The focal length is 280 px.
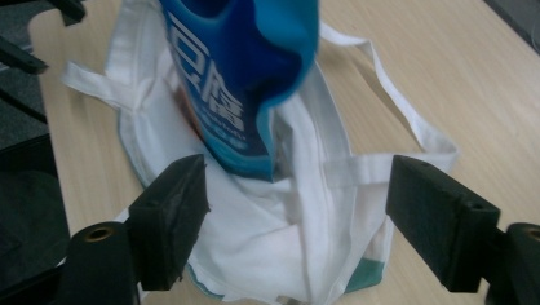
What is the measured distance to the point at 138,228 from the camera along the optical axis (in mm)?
67

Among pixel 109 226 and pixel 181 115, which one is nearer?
pixel 109 226

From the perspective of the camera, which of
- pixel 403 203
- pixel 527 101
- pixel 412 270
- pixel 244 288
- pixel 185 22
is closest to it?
pixel 403 203

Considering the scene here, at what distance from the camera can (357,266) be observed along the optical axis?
0.244m

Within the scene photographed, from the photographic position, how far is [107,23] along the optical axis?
369mm

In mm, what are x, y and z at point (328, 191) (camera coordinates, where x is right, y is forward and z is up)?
(49, 234, -33)

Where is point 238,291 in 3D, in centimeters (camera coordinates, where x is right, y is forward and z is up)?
(-2.6, 23.0, -11.4)

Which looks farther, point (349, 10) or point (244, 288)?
point (349, 10)

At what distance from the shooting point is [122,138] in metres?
0.267

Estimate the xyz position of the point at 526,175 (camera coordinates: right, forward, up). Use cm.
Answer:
(28.1, 30.4, -2.5)

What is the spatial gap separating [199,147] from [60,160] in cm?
16.6

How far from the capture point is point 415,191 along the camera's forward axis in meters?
0.085

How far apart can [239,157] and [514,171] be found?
0.306 metres

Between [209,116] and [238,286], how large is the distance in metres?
0.143

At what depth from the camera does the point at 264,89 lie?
0.147 metres

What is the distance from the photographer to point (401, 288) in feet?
0.847

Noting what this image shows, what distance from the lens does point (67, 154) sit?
0.301 metres

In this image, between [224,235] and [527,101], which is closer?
[224,235]

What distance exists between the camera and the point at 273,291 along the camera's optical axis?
0.237 m

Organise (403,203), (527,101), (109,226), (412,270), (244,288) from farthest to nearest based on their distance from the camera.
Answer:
(527,101)
(412,270)
(244,288)
(403,203)
(109,226)

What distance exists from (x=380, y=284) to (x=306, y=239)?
0.093 metres

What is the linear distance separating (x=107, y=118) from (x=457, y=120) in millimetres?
406

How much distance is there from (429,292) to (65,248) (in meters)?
0.373
